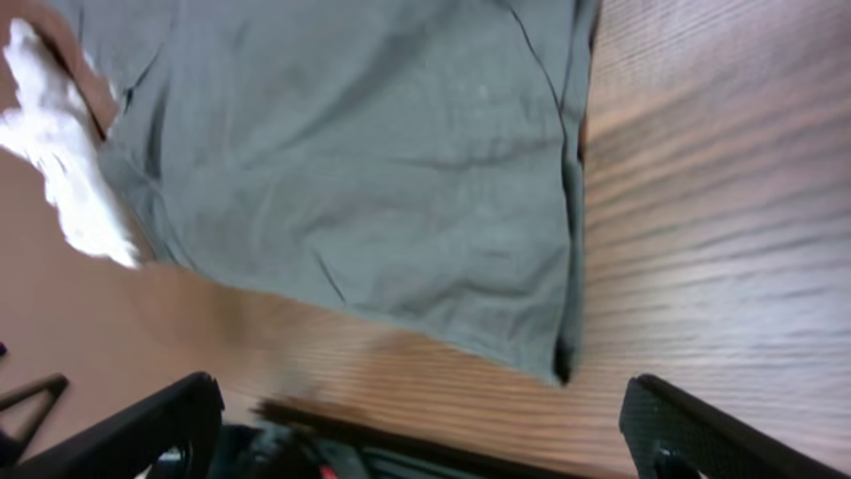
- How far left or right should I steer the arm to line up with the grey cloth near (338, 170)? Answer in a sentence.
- To line the gripper up with the grey cloth, it needs to move 57 millimetres to the left.
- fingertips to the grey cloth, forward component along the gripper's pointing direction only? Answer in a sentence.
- The forward distance from the fingertips along the tool axis to the grey cloth is 210 millimetres.
